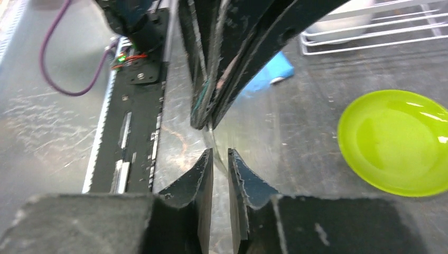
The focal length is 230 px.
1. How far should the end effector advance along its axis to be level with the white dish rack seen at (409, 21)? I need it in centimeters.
Around 30.4 centimeters forward.
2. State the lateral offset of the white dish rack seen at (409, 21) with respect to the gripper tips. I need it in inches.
Just about 12.6 inches to the right.
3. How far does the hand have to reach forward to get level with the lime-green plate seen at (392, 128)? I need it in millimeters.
122 millimeters or so.
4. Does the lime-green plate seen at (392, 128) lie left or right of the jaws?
Easy: right.
